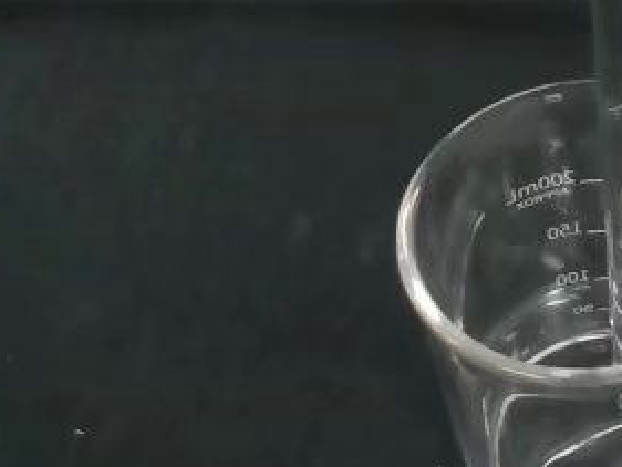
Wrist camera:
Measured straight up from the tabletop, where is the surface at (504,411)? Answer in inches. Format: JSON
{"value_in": 2.7}
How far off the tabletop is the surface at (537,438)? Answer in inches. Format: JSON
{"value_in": 2.5}
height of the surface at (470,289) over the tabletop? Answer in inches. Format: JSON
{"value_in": 2.6}
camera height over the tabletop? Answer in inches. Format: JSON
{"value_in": 11.2}
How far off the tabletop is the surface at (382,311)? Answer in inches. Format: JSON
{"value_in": 0.0}
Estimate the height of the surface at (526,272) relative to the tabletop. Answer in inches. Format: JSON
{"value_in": 2.1}
